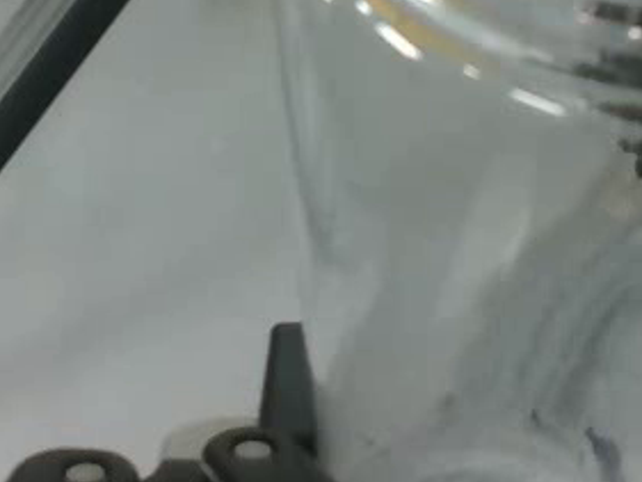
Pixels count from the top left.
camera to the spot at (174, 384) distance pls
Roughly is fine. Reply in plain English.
From where the picture was taken, the spot at (174, 384) is about 51 in away.
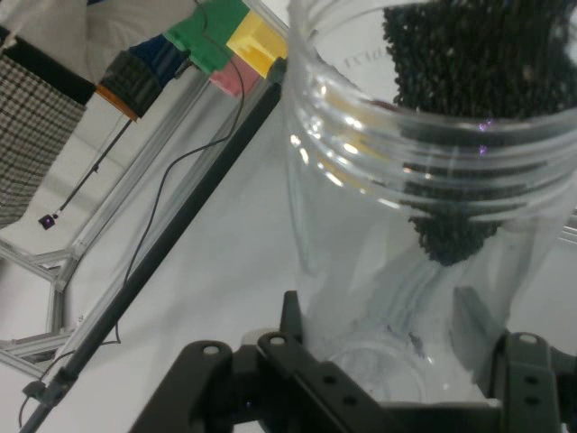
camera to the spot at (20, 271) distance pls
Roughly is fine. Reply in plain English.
From where the picture was taken, the spot at (20, 271) is about 119 in away.
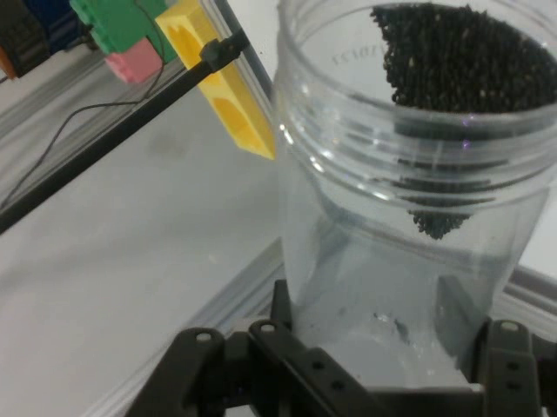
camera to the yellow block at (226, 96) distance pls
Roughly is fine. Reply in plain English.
From where the picture was taken, the yellow block at (226, 96) is about 36 in away.
